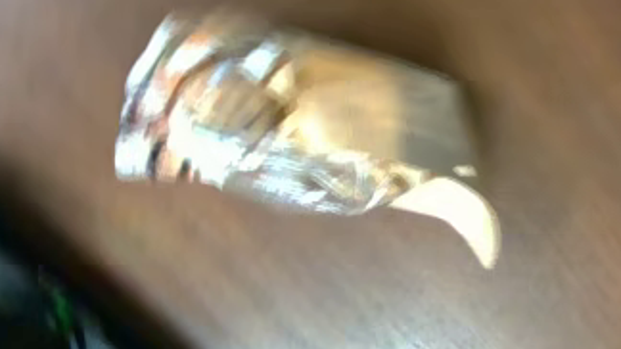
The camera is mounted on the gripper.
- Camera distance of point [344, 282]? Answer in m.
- 0.369 metres.
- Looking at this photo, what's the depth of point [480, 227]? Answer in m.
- 0.321 metres.
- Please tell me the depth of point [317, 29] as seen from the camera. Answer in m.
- 0.324 metres.
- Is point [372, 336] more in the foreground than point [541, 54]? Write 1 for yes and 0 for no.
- 0
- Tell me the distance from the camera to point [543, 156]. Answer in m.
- 0.335 metres.
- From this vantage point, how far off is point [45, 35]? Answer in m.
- 0.336 metres.
